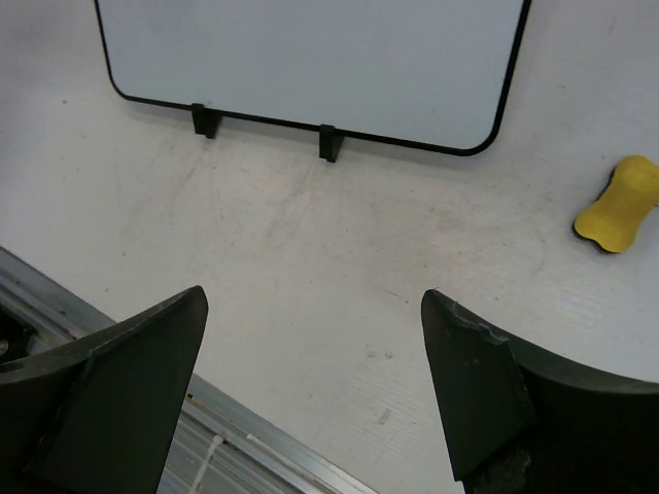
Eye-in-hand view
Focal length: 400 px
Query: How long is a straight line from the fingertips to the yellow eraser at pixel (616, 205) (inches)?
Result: 10.5 inches
